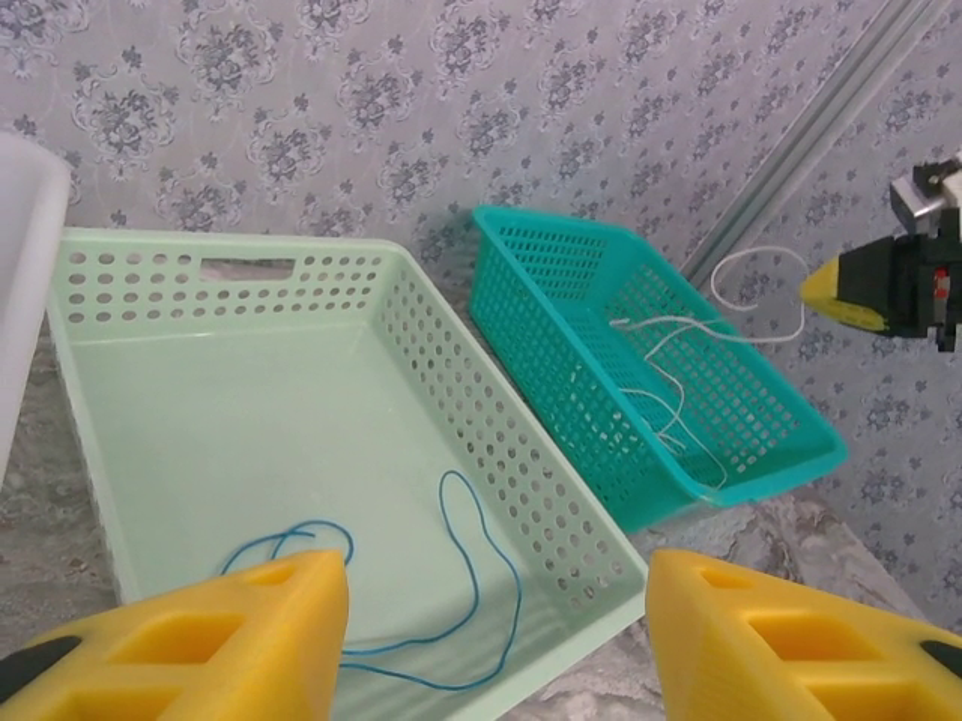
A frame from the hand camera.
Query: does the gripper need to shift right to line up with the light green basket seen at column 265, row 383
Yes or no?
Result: No.
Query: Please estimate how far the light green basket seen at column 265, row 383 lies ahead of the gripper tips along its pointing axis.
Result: About 308 mm.
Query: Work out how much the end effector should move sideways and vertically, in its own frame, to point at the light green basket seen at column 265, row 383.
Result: 167 mm left / 127 mm down.
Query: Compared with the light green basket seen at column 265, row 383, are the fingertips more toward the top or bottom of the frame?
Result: Bottom.
